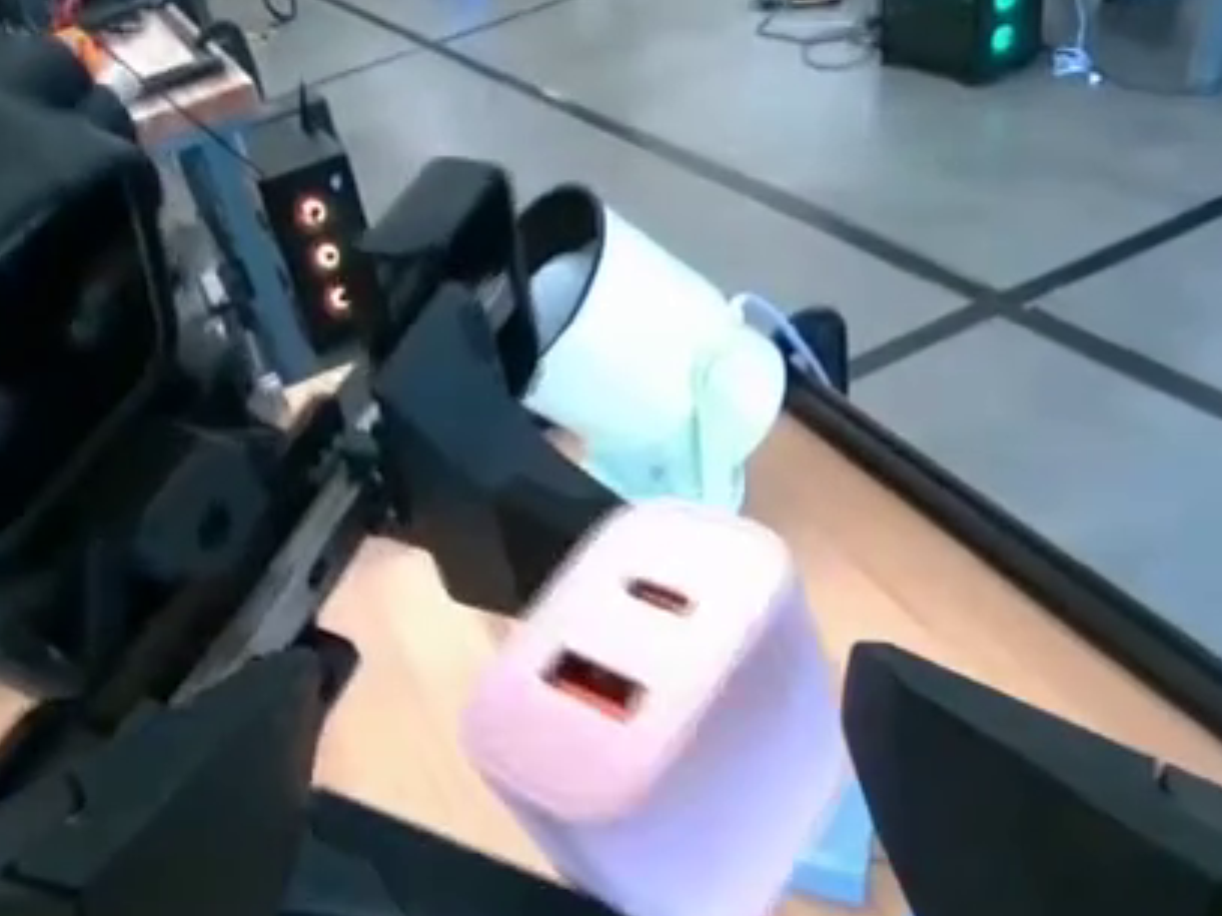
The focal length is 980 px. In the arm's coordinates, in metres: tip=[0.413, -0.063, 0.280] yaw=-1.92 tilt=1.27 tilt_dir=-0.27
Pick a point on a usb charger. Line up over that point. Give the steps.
Usb charger: at (662, 725)
Spot straight below the gripper: (595, 688)
Error right in the image ≈ 0.006 m
Error up in the image ≈ -0.008 m
Image right, in the arm's axes = (cos(yaw), sin(yaw)) = (cos(-1.92), sin(-1.92)) = (-0.342, -0.940)
Image up, in the arm's axes = (-sin(yaw), cos(yaw)) = (0.940, -0.342)
Move = error right * image right + error up * image up = 0.006 * (-0.342, -0.940) + (-0.008) * (0.940, -0.342) = (-0.010, -0.003) m
Goal = tip + move = (0.413, -0.063) + (-0.010, -0.003) = (0.403, -0.066) m
Distance to move = sqrt((-0.010)^2 + (-0.003)^2) = 0.010 m
Lined up before moving (within 0.02 m)? 0.010 < 0.02, so yes
